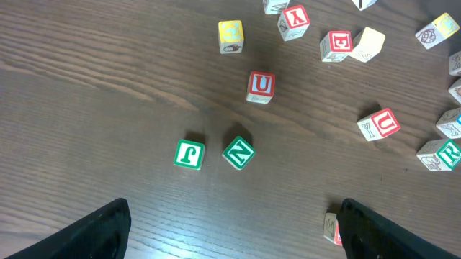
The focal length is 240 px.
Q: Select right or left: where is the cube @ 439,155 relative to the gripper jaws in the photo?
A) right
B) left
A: A) right
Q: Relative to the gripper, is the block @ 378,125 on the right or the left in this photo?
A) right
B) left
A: A) right
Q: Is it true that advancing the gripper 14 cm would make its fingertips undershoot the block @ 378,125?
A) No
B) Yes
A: B) Yes
